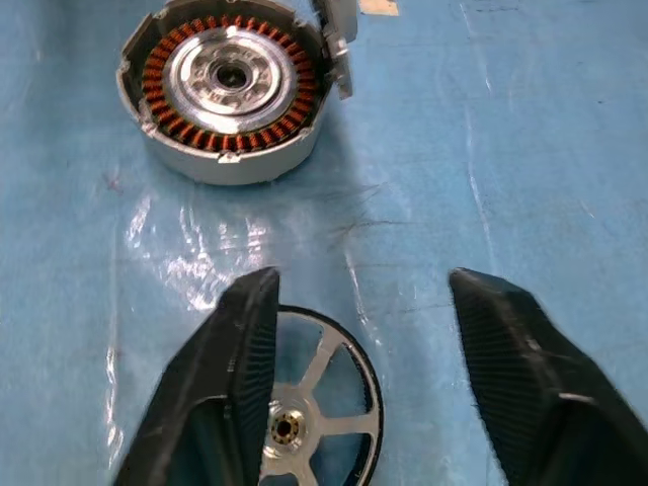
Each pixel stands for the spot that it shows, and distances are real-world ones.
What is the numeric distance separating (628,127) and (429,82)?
0.133m

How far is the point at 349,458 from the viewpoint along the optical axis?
155 mm

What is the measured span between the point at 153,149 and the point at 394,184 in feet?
0.392

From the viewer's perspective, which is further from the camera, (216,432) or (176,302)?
(176,302)

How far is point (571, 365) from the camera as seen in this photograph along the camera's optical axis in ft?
0.211

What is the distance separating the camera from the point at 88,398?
0.496ft

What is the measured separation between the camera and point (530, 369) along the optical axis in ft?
0.215

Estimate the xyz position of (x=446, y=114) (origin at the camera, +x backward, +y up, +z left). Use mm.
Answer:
(-228, 75, -72)

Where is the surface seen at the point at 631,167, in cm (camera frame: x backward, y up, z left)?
(-23.9, 4.8, -18.7)

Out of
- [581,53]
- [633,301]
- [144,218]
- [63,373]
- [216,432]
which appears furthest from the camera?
[581,53]

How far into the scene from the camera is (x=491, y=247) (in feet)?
0.665

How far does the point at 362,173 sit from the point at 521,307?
13.7 cm

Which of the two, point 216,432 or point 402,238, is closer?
point 216,432

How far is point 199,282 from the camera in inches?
6.75

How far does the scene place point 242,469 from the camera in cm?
6.7

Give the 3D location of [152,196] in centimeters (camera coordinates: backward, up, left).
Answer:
(-18.1, 2.2, 7.7)

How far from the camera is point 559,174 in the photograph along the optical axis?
22.8 centimetres

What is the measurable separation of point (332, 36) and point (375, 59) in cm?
9.4

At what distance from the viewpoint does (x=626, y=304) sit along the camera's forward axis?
205mm

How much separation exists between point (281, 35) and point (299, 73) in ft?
0.076

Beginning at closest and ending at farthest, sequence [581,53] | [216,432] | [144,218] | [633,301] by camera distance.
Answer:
[216,432]
[144,218]
[633,301]
[581,53]

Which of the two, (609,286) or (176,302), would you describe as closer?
(176,302)

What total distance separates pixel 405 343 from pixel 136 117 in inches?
5.85
